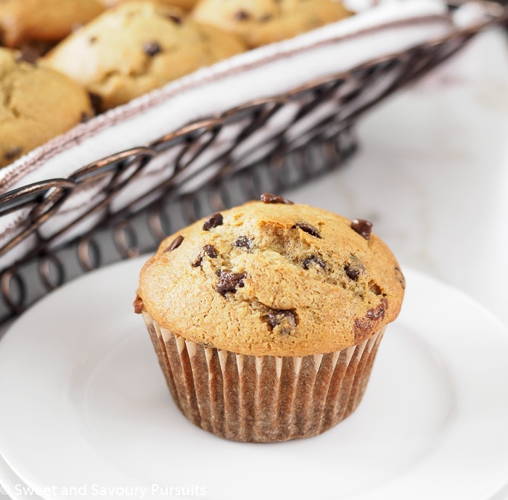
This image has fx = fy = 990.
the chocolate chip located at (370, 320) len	1.4 cm.
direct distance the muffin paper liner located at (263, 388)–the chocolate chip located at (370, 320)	3.7 cm.
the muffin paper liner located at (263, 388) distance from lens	28.3 cm.
